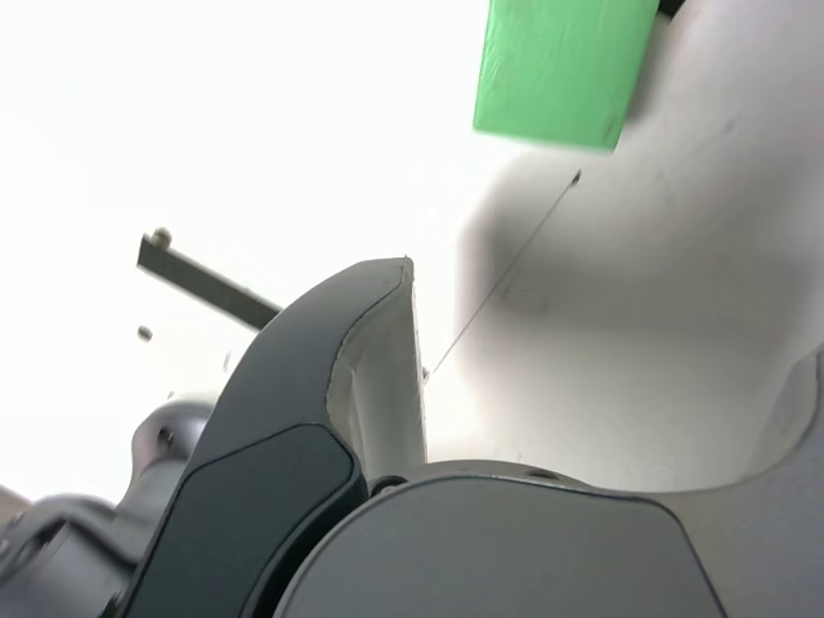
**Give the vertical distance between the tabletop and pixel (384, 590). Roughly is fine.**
approx. 16 centimeters

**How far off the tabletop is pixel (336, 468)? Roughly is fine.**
approx. 14 centimeters

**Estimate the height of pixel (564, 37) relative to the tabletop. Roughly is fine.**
approx. 4 centimeters

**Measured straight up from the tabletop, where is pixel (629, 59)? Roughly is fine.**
approx. 4 centimeters

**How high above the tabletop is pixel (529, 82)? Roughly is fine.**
approx. 4 centimeters

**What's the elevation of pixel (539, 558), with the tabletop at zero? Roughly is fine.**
approx. 15 centimeters

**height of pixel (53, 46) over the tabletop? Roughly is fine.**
approx. 0 centimeters

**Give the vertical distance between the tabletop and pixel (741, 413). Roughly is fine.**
approx. 0 centimeters

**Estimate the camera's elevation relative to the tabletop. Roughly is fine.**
approx. 19 centimeters

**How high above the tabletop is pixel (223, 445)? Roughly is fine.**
approx. 14 centimeters

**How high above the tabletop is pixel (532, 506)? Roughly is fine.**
approx. 15 centimeters

